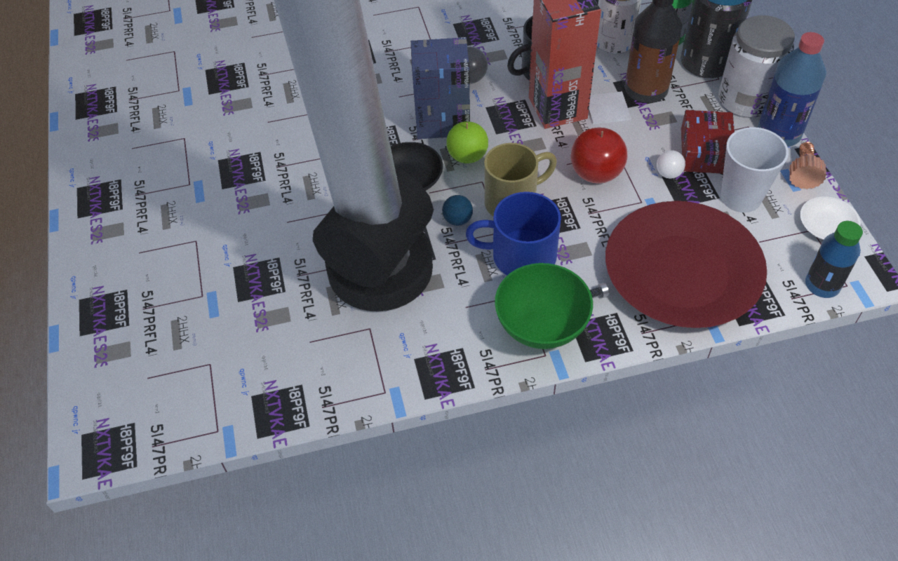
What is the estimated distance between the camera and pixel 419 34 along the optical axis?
1557 millimetres

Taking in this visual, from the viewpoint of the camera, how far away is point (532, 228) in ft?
4.254

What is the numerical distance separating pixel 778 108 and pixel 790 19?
132.4 cm

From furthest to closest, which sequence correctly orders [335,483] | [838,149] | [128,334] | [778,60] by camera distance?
[838,149] → [335,483] → [778,60] → [128,334]

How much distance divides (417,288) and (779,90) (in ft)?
1.906

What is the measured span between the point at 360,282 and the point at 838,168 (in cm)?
144.2

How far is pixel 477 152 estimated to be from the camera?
4.423 ft

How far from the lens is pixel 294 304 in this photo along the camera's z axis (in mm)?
1243

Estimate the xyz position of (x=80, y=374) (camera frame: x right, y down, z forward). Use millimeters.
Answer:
(-466, 119, 1189)

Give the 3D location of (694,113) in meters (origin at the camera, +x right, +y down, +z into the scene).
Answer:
(0.359, -0.244, 1.373)

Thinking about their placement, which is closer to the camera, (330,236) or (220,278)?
(330,236)

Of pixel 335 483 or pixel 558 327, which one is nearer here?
pixel 558 327

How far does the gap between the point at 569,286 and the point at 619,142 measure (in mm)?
236

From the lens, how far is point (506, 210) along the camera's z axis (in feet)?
4.110

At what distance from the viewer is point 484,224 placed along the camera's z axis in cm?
122.4

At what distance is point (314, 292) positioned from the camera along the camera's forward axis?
1253 millimetres

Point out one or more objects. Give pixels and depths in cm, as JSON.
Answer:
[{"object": "ball", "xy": [457, 210], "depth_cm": 128.1}, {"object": "bolt", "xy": [807, 168], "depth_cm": 130.2}]

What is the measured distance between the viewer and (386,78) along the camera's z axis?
149.6 cm
